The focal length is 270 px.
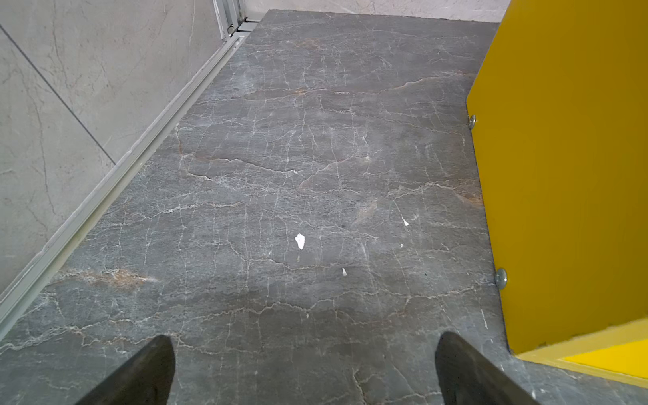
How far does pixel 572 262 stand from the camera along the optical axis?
0.11 metres

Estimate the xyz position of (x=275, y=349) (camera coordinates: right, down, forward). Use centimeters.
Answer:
(-2.6, 7.3, 14.2)

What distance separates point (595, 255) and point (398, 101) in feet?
0.62

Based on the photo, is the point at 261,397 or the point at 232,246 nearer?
the point at 261,397

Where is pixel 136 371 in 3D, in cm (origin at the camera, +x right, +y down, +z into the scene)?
(-5.4, 4.5, 7.3)

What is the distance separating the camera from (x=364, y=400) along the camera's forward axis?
13.0 cm

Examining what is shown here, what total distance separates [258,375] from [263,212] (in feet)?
0.31

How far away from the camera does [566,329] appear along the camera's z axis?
0.11m

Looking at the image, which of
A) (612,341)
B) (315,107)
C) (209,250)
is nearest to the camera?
(612,341)

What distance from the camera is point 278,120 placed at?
24.6cm

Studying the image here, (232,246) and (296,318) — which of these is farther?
(232,246)

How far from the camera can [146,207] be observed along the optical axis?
0.19m

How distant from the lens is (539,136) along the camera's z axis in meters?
0.14

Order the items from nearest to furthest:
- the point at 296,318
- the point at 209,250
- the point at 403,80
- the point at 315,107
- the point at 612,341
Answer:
the point at 612,341, the point at 296,318, the point at 209,250, the point at 315,107, the point at 403,80

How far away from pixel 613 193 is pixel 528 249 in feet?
0.15

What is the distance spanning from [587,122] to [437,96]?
0.529 feet

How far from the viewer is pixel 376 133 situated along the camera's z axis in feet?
0.77

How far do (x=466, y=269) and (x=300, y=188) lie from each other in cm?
11.8

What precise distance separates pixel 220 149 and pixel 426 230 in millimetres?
173

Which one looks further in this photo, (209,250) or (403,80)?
(403,80)

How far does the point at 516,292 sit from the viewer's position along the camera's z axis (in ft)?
0.47

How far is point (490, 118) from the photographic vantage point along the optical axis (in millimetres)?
201

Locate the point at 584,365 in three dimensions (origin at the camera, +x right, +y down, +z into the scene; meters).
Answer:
(0.119, 0.070, 0.133)
